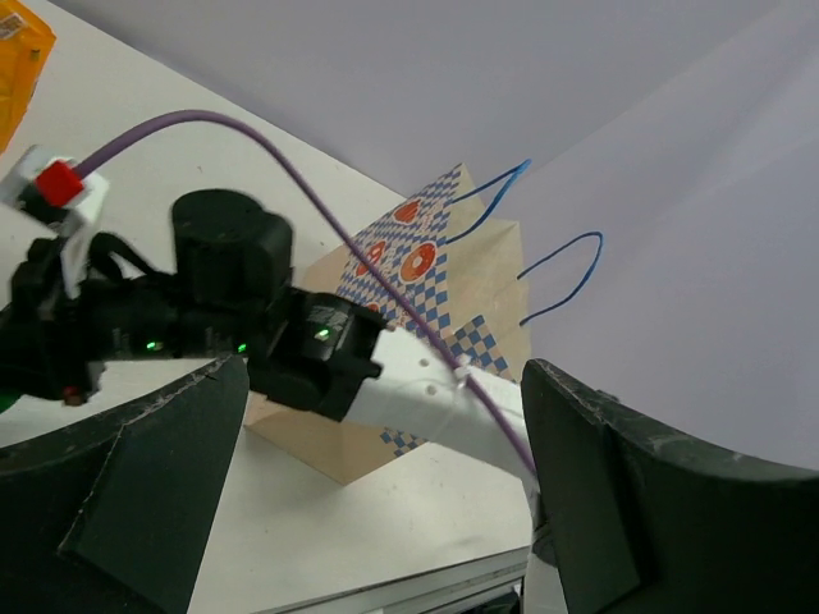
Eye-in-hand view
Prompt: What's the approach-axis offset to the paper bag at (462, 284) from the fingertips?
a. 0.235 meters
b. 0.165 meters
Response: a

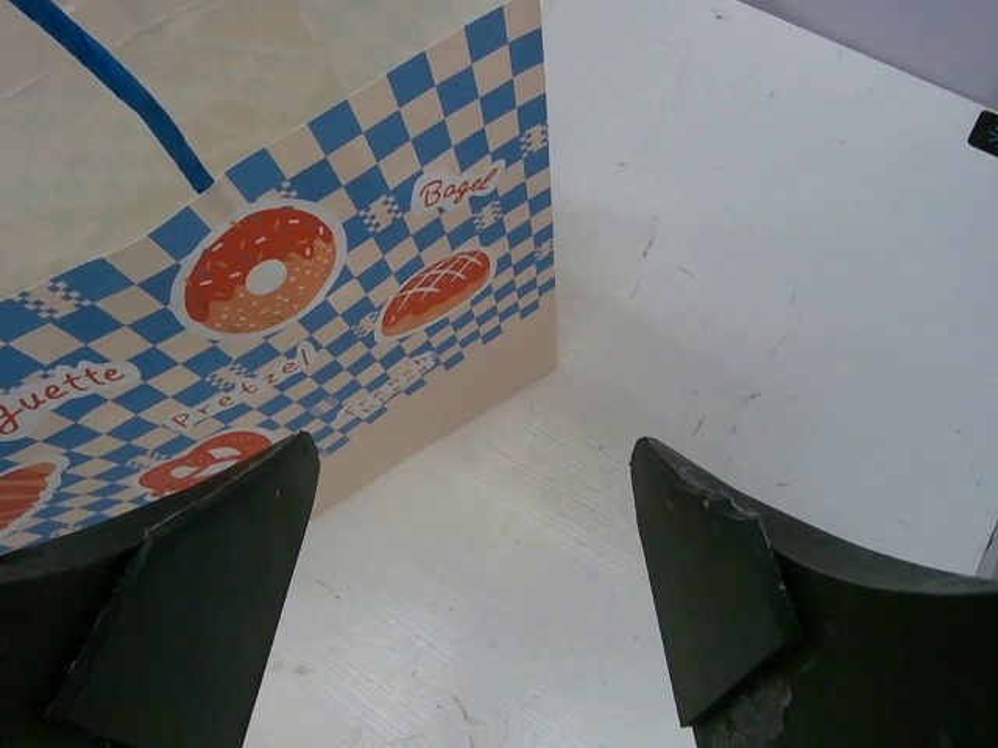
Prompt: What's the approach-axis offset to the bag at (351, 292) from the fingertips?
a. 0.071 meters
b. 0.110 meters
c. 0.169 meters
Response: a

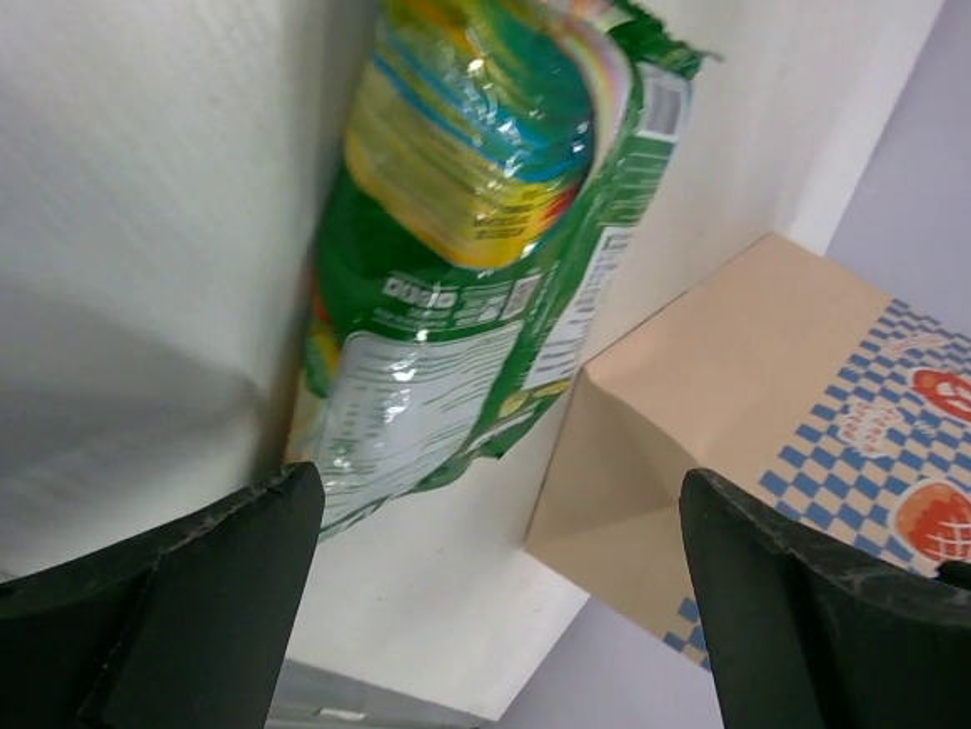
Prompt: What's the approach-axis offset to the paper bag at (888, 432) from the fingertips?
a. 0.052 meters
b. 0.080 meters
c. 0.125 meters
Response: c

